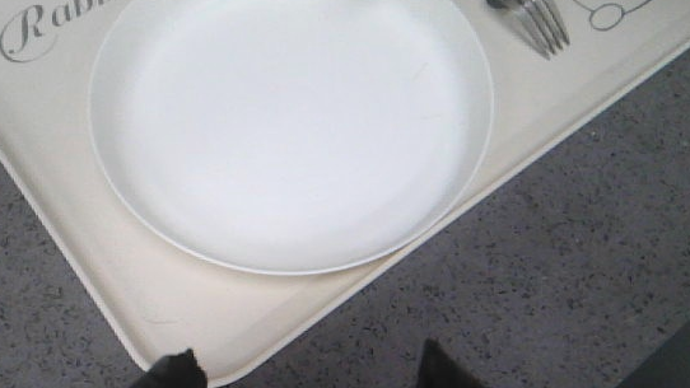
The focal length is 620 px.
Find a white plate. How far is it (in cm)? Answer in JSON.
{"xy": [287, 126], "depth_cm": 30.5}
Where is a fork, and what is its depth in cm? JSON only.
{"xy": [550, 38], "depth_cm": 32.5}
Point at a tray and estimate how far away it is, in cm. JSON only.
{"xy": [12, 45], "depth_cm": 32.7}
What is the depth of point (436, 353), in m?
0.118
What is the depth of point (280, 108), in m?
0.309
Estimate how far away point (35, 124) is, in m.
0.308
